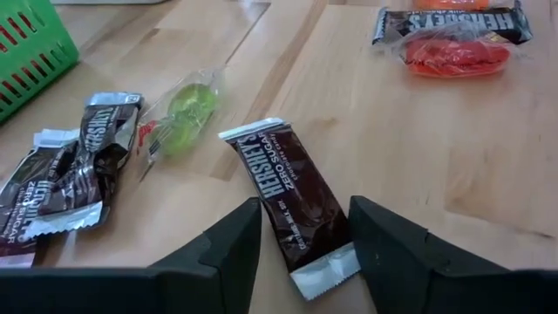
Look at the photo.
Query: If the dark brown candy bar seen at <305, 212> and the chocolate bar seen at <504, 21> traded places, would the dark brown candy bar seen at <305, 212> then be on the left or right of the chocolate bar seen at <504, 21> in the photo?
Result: Right
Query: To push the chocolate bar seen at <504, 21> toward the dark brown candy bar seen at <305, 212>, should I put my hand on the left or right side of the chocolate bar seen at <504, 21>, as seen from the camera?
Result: Right
